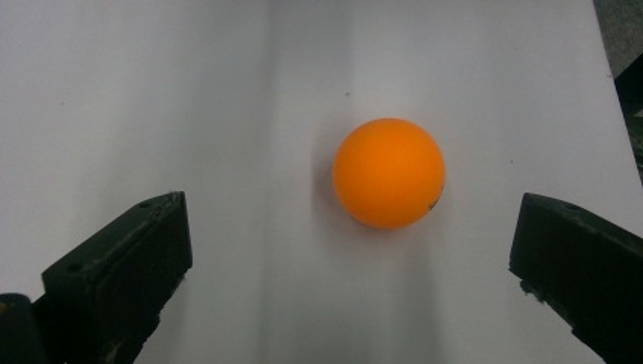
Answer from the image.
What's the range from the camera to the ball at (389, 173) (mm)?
107 millimeters
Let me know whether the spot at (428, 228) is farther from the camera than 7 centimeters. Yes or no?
Yes
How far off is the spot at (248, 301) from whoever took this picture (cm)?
13 centimeters
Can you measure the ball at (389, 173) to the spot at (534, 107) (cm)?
9 centimeters
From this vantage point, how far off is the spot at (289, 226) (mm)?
137 millimeters
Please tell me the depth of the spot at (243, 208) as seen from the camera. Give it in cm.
14 centimeters
